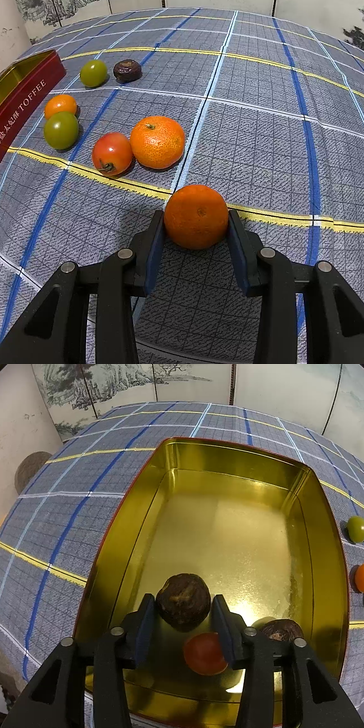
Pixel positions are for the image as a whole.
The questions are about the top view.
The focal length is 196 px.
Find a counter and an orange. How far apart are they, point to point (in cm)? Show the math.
Counter: pixel (291, 140), depth ≈ 16.1 cm
Orange: pixel (196, 216), depth ≈ 10.1 cm
Offset in the image plane ≈ 10.1 cm
Depth offset = 16.1 - 10.1 = 6.0 cm
Total distance = √(offset in the image plane² + depth offset²) = √(10.1² + 6.0²) = 11.7 cm
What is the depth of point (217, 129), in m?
0.169
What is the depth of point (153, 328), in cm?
8.8
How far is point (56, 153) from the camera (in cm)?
16.0
